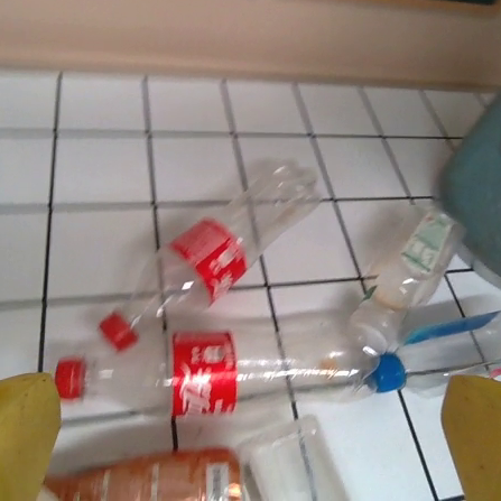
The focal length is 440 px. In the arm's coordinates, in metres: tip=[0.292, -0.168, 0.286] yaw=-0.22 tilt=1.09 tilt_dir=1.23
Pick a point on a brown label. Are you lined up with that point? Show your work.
Brown label: at (183, 475)
Spot straight below the gripper: (170, 492)
Offset right in the image ~ 0.007 m
Offset up in the image ~ 0.010 m
Image right, in the arm's axes = (cos(yaw), sin(yaw)) = (cos(-0.22), sin(-0.22)) = (0.976, -0.218)
Image up, in the arm's axes = (-sin(yaw), cos(yaw)) = (0.218, 0.976)
Move = offset right * image right + offset up * image up = 0.007 * (0.976, -0.218) + 0.010 * (0.218, 0.976) = (0.009, 0.008) m
New position = tip + move = (0.292, -0.168) + (0.009, 0.008) = (0.301, -0.160) m
Distance to move = sqrt(0.009**2 + 0.008**2) = 0.012 m
Lined up (within 0.02 m)? 0.012 < 0.02, so yes
